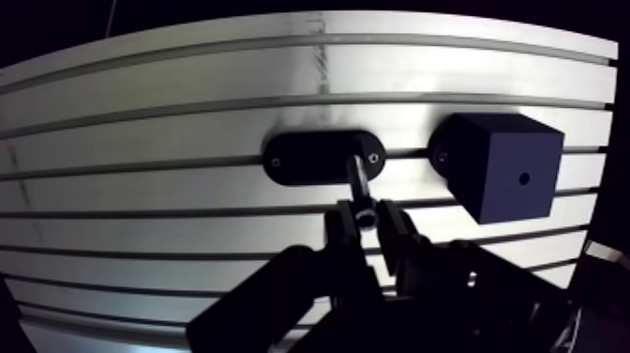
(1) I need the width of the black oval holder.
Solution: About 0.04 m across.
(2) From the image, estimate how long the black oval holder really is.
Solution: That's around 0.11 m.
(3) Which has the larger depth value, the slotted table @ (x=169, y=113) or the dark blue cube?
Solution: Farther: the slotted table
